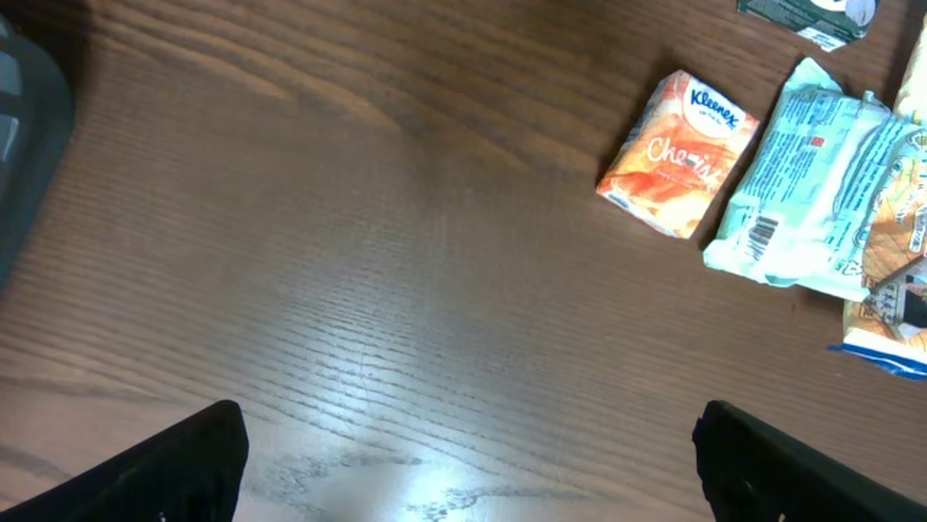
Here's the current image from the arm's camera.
side shift to align with the orange Kleenex pack:
12 cm right
the green box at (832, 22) offset from the fingertips along pointing direction:
21 cm
the green box horizontal side vs hand:
right
gripper-frame vertical shift to the green box:
8 cm up
wrist frame vert delta from the tool axis to the orange Kleenex pack:
3 cm up
the green packet at (797, 224) approach depth from the gripper tips:
15 cm
